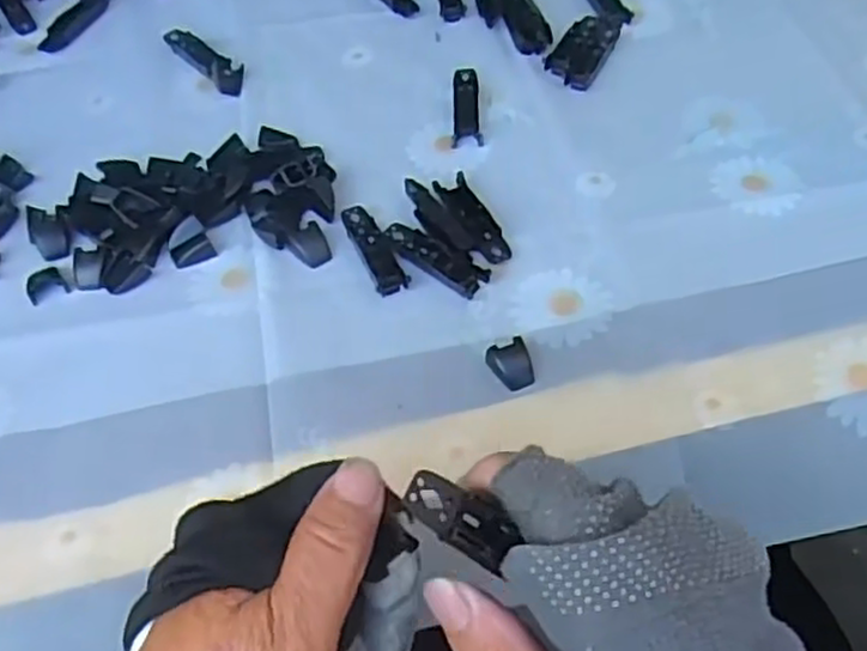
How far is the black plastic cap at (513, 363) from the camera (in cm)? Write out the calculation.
Opposite edges: (495, 345), (513, 391)
Real size ≈ 2.4 cm
Apparent size = √((513 - 495)² + (391 - 345)²) = 49 px
Focal length ≈ 850 px
Depth = focal length · real size / apparent size = 850 · 2.4 / 49 = 41.6 cm
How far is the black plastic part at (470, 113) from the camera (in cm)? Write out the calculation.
Opposite edges: (473, 69), (477, 143)
Real size ≈ 4.5 cm
Apparent size = √((477 - 473)² + (143 - 69)²) = 74 px
Depth = focal length · real size / apparent size = 850 · 4.5 / 74 = 51.7 cm
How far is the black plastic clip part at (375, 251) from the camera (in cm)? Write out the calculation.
Opposite edges: (353, 206), (397, 292)
Real size ≈ 5.1 cm
Apparent size = √((397 - 353)² + (292 - 206)²) = 97 px
Depth = focal length · real size / apparent size = 850 · 5.1 / 97 = 44.7 cm
